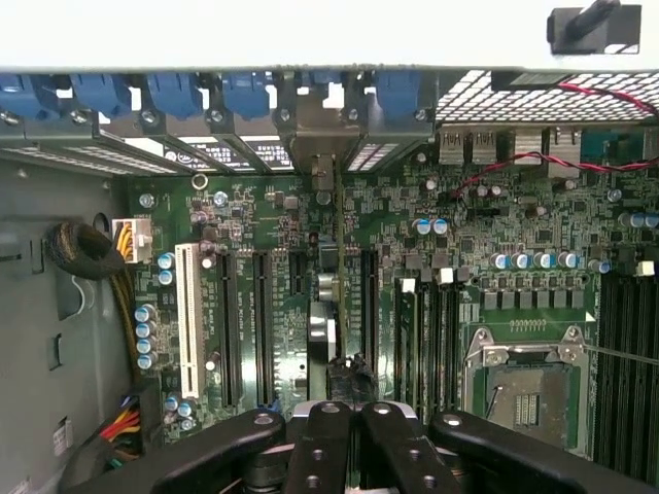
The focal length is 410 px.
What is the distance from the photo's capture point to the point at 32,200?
0.162 m

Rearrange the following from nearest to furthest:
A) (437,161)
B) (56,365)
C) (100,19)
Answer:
(100,19) → (56,365) → (437,161)

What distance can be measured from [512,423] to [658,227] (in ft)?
0.476

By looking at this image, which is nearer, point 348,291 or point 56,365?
point 56,365

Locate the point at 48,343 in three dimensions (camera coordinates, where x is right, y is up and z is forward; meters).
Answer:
(-0.120, -0.039, 0.171)

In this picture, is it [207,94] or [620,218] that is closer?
[207,94]

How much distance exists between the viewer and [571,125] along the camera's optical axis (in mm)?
197

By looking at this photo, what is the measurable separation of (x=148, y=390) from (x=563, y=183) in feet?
0.848

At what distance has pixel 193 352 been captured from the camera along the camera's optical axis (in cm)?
22.4

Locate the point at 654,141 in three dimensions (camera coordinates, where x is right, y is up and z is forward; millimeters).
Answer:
(171, 58, 211)

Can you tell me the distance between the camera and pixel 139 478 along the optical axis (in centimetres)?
7.6

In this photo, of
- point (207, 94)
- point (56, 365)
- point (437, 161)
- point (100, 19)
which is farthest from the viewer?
point (437, 161)

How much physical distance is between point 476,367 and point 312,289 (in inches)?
4.27

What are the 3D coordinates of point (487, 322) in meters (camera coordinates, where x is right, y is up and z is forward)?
(0.094, -0.042, 0.239)

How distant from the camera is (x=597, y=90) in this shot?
0.401ft

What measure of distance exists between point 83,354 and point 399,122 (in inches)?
7.17

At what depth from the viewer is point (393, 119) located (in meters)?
0.122

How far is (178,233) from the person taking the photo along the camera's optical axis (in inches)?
9.10

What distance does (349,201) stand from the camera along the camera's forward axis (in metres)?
0.233

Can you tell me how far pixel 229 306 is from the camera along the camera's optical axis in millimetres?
233

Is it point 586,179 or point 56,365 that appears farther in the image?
point 586,179

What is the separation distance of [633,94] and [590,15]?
0.222 ft

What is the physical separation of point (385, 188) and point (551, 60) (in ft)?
0.492
